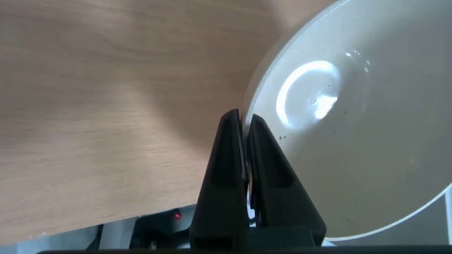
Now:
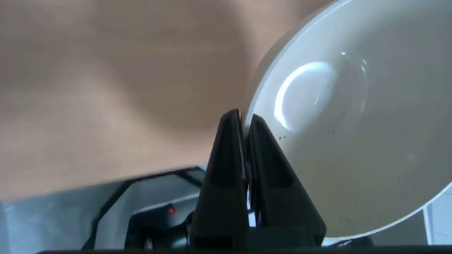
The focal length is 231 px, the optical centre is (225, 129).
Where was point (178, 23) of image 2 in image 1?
[200, 41]
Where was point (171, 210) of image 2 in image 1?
[177, 215]
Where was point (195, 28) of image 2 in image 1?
[218, 46]
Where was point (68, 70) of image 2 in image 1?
[71, 97]
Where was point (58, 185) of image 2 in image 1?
[55, 232]
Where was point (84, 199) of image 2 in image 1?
hidden
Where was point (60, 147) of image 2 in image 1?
[59, 188]
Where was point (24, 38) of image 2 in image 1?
[22, 61]
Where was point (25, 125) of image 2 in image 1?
[19, 163]
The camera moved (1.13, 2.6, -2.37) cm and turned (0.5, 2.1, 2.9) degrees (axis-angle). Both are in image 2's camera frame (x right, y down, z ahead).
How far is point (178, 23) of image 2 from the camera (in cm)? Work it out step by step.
In image 1: (200, 41)
Lens distortion: small
Without the rotation = (200, 41) rotated by (-0.5, -2.1, -2.9) degrees = (187, 44)
Disparity in y = 44 - 23 = 21 px
Pixels from centre = 44 - 129 = -85 px
Depth = (focal length * move down - pixels from centre * move ahead) / disparity = (231 * 2.6 - (-85) * (-2.37)) / 21 = (600.6 - 201.45) / 21 = 399.15 / 21 = 19.0 cm
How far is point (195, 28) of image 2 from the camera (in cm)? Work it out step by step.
In image 1: (218, 46)
Lens distortion: small
Without the rotation = (218, 46) rotated by (-0.5, -2.1, -2.9) degrees = (205, 49)
Disparity in y = 49 - 28 = 21 px
Pixels from centre = 49 - 129 = -80 px
Depth = (focal length * move down - pixels from centre * move ahead) / disparity = (231 * 2.6 - (-80) * (-2.37)) / 21 = (600.6 - 189.6) / 21 = 411 / 21 = 19.6 cm
